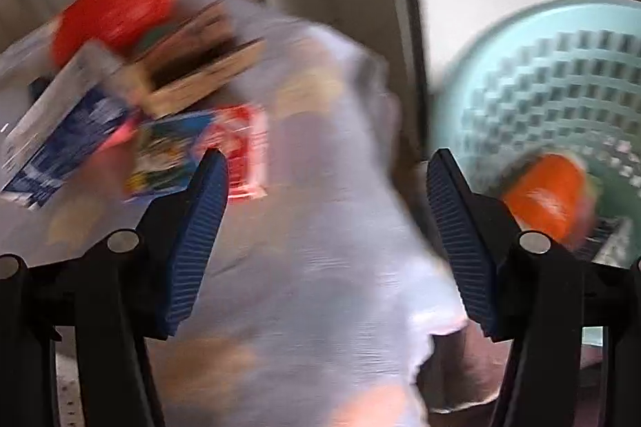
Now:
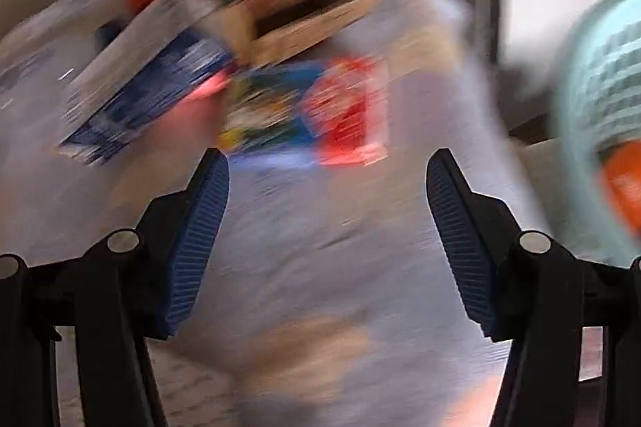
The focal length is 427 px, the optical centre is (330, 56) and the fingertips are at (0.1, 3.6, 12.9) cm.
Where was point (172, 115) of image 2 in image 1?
[91, 162]
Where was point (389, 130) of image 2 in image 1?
[268, 170]
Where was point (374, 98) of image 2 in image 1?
[254, 141]
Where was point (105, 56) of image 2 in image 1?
[33, 111]
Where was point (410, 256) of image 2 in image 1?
[290, 280]
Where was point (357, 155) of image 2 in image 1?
[242, 192]
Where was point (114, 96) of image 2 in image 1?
[40, 148]
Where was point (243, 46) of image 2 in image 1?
[143, 100]
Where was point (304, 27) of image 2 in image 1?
[192, 80]
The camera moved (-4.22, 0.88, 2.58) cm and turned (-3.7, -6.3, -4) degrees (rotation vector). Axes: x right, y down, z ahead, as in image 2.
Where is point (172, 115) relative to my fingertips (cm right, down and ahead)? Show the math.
Match in image 1: (91, 162)
Lens distortion: too large to triangulate
Estimated depth ~ 26.5 cm
Right of the camera ~ -10.4 cm
Down from the camera ~ 3.9 cm
Offset = (right, down, depth) - fingertips = (-10.4, 3.9, 26.5) - (0.1, 3.6, 12.9) = (-10.5, 0.3, 13.6) cm
Between the fingers? no
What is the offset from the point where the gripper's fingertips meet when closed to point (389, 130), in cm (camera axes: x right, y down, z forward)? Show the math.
Match in image 1: (268, 170)
Lens distortion: small
Without the rotation = (268, 170) rotated by (3.7, 6.3, 4) degrees = (309, 137)
Parallax in x = 309 - 389 = -80 px
Pixels from centre = 309 - 330 = -21 px
Depth = (focal length * move right - pixels from centre * move ahead) / parallax = (427 * (-4.22) - (-21) * 2.58) / (-80) = (-1801.94 - (-54.18)) / (-80) = -1747.76 / (-80) = 21.8 cm
Right of the camera = (x - centre x) * depth / focal length = (389 - 330) * 21.8 / 427 = 3.0 cm
Down from the camera = (y - centre y) * depth / focal length = (130 - 56) * 21.8 / 427 = 3.8 cm
Offset = (right, down, depth) - fingertips = (3.0, 3.8, 21.8) - (0.1, 3.6, 12.9) = (2.9, 0.2, 8.9) cm
Between the fingers? no
